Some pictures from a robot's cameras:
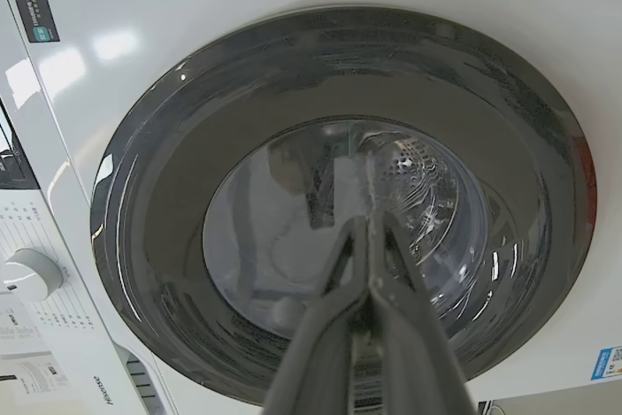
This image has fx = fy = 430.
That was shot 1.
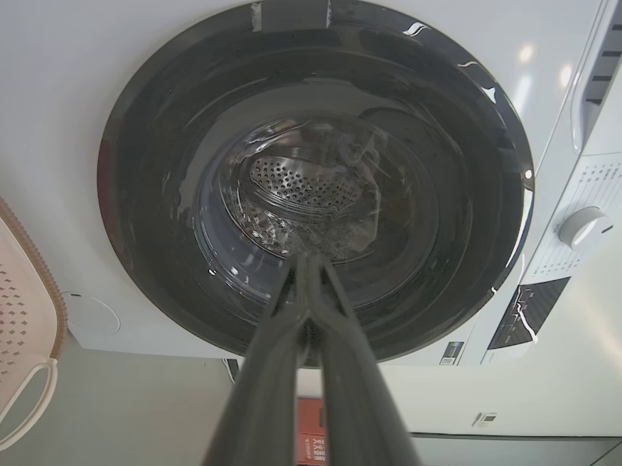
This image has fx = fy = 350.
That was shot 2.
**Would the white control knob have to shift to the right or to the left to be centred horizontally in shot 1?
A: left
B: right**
B

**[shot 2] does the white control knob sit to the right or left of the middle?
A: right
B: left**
A

